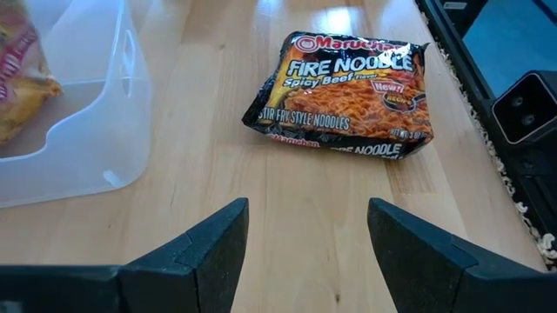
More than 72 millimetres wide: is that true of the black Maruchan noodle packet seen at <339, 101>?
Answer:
Yes
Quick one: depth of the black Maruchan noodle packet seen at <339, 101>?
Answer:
213 millimetres
